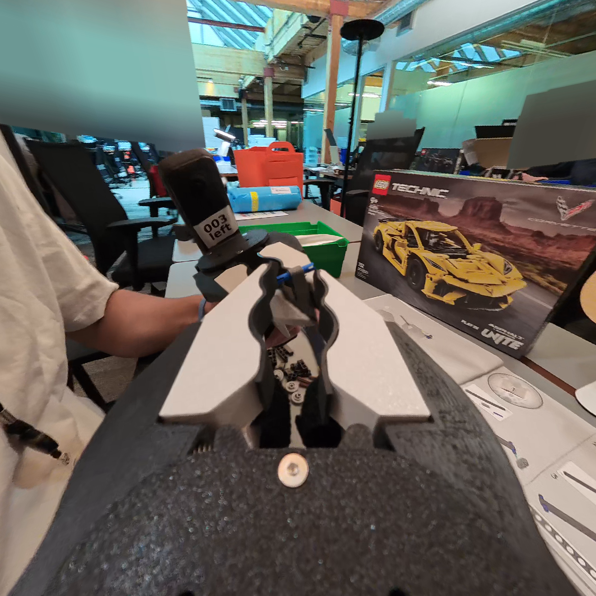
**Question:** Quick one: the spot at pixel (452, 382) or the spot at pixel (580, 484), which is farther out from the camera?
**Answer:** the spot at pixel (580, 484)

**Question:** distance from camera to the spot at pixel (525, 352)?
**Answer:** 42.3 cm

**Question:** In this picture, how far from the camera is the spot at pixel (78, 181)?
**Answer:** 111.9 cm

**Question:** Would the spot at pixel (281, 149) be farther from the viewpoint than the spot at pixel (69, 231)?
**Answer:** no

